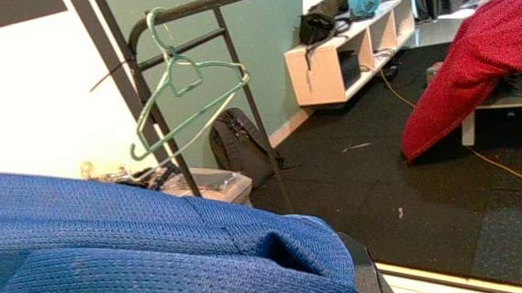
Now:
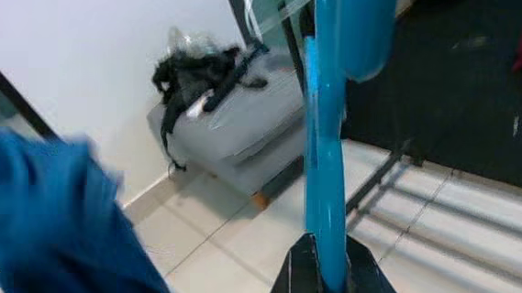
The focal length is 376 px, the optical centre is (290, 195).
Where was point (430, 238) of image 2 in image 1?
out of view
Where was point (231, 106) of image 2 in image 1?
hidden
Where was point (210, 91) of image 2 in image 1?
hidden
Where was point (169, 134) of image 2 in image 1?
hidden
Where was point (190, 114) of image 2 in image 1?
hidden
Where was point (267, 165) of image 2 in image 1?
hidden
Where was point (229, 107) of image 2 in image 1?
hidden
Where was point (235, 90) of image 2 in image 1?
hidden
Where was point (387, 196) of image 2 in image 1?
hidden
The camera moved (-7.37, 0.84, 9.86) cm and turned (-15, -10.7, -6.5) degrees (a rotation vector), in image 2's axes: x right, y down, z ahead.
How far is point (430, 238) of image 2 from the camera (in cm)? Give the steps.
Match in image 1: out of view, so can't triangulate
Depth ≈ 97.4 cm
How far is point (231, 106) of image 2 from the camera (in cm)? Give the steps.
Match in image 1: hidden, so can't triangulate
Depth ≈ 107.7 cm
